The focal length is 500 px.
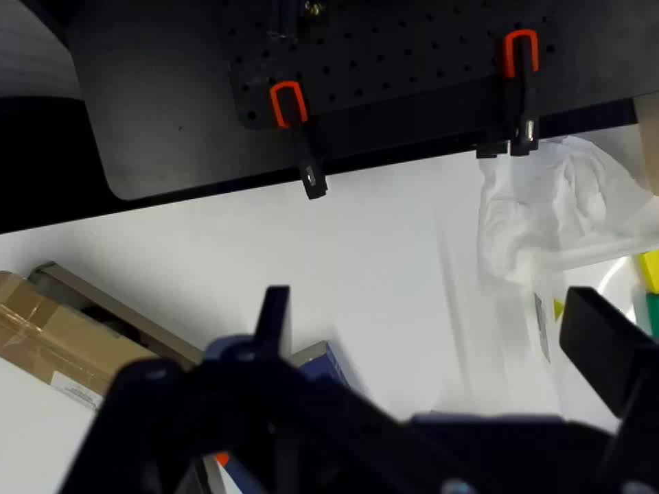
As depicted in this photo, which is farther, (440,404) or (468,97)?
(440,404)

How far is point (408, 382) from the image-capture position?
691 millimetres

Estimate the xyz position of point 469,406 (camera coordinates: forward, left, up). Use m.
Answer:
(0.698, -0.194, -0.222)

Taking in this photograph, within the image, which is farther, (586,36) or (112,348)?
(112,348)

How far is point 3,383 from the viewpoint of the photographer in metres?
0.681

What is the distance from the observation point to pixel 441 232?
652mm

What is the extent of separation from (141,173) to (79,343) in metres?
0.203

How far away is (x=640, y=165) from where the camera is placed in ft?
2.087

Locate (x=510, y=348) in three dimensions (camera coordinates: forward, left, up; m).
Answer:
(0.681, -0.245, -0.137)

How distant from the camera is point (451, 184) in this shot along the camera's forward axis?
2.103ft

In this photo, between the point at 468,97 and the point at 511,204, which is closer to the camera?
the point at 468,97

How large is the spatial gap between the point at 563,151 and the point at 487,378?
1.034 ft

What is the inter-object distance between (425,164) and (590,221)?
0.742 feet

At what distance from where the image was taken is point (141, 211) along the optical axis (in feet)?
2.113

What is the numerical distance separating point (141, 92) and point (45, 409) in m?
0.454

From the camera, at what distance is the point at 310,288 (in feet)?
2.180

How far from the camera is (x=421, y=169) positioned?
63.7 centimetres

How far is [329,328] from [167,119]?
330 mm

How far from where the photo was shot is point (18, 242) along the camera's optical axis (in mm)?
648

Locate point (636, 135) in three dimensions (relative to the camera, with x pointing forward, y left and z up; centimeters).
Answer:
(63.0, -38.3, 14.0)

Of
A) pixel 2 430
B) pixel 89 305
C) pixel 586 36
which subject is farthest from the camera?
pixel 2 430

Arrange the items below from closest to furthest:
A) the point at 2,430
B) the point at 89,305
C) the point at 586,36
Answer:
the point at 586,36, the point at 89,305, the point at 2,430

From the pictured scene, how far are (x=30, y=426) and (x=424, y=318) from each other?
560mm
